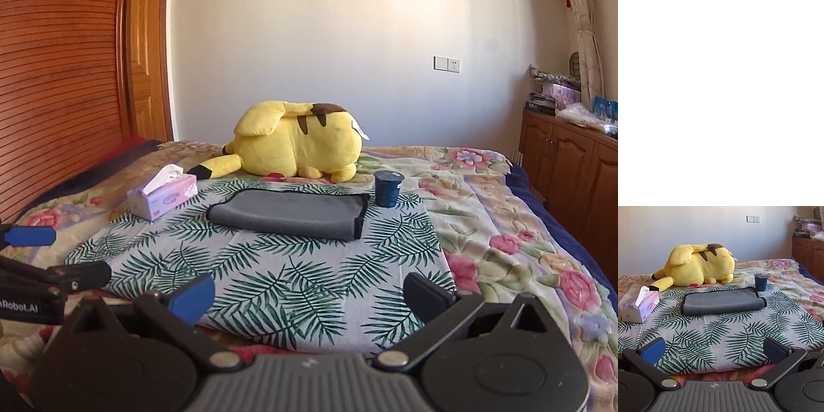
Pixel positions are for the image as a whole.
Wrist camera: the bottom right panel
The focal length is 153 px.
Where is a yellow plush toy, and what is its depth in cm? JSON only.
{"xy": [699, 266], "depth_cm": 76.1}
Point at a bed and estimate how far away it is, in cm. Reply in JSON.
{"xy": [816, 288], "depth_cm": 69.2}
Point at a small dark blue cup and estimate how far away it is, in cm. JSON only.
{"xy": [761, 282], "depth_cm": 62.2}
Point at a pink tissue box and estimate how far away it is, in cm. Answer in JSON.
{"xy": [640, 308], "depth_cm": 43.2}
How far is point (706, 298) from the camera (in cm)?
57.4
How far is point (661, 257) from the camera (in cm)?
165.6
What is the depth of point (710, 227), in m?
1.573
